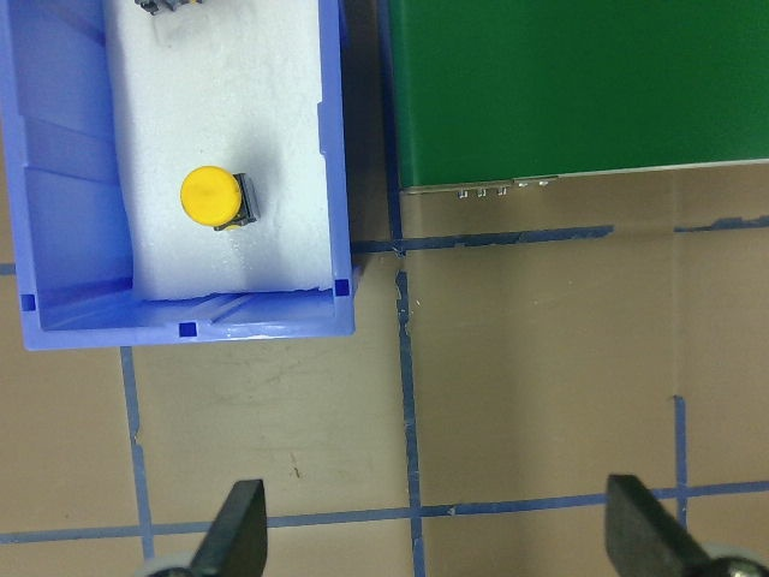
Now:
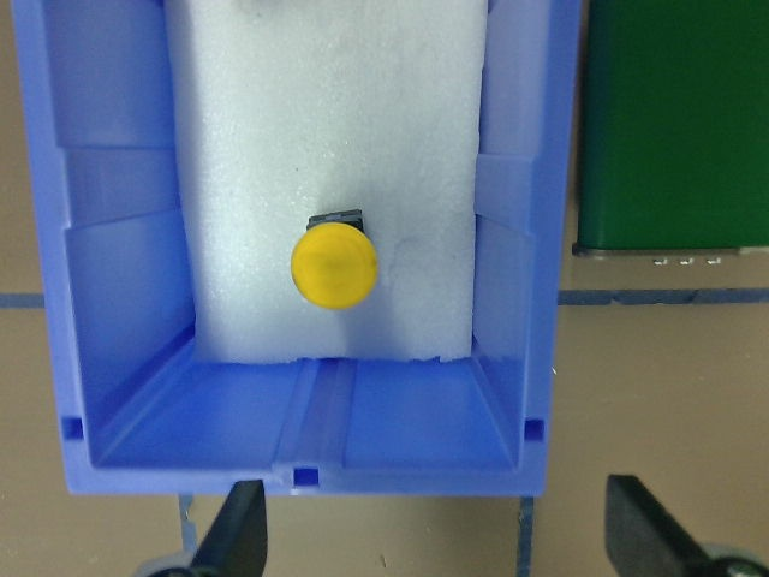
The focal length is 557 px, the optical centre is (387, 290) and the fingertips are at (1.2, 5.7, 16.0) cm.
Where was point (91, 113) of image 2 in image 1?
[45, 99]
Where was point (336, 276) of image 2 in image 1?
[210, 201]
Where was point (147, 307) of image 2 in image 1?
[90, 244]
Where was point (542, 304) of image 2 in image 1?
[334, 201]
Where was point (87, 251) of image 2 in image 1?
[40, 187]
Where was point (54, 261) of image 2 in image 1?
[17, 188]
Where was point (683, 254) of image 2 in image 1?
[474, 186]
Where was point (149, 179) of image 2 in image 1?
[94, 158]
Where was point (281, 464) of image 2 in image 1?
[171, 322]
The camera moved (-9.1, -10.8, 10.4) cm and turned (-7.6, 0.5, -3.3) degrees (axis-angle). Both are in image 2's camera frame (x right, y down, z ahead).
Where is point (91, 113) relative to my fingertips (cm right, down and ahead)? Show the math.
Same point in image 1: (45, 99)
Lens distortion: small
Without the rotation = (45, 99) rotated by (7.6, -0.5, 3.3) degrees = (32, -11)
Parallax in y = -11 − 113 = -124 px
Pixels from centre = -11 − 290 = -301 px
Depth = (focal length × move down − pixels from centre × move ahead) ÷ parallax = (557 × (-10.8) − (-301) × 10.4) ÷ (-124) = (-6015.6 − (-3130.4)) ÷ (-124) = -2885.2 ÷ (-124) = 23.3 cm
Right of the camera = (x − centre x) × depth ÷ focal length = (91 − 387) × 23.3 ÷ 557 = -12.4 cm
Down from the camera = (y − centre y) × depth ÷ focal length = (113 − 290) × 23.3 ÷ 557 = -7.4 cm
From the fingertips = (right, down, depth) − fingertips = (-12.4, -7.4, 23.3) − (1.2, 5.7, 16.0) = (-13.6, -13.1, 7.3) cm
If I closed now, would that point be between the fingertips? no
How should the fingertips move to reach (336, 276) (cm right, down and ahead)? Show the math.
Same point in image 1: (210, 201)
Lens distortion: small
Without the rotation = (210, 201) rotated by (7.6, -0.5, 3.3) degrees = (207, 112)
Parallax in y = 112 − 276 = -164 px
Pixels from centre = 112 − 290 = -178 px
Depth = (focal length × move down − pixels from centre × move ahead) ÷ parallax = (557 × (-10.8) − (-178) × 10.4) ÷ (-164) = (-6015.6 − (-1851.2)) ÷ (-164) = -4164.4 ÷ (-164) = 25.4 cm
Right of the camera = (x − centre x) × depth ÷ focal length = (336 − 387) × 25.4 ÷ 557 = -2.3 cm
Down from the camera = (y − centre y) × depth ÷ focal length = (276 − 290) × 25.4 ÷ 557 = -0.6 cm
From the fingertips = (right, down, depth) − fingertips = (-2.3, -0.6, 25.4) − (1.2, 5.7, 16.0) = (-3.5, -6.3, 9.4) cm
If I closed now, would that point be between the fingertips? no
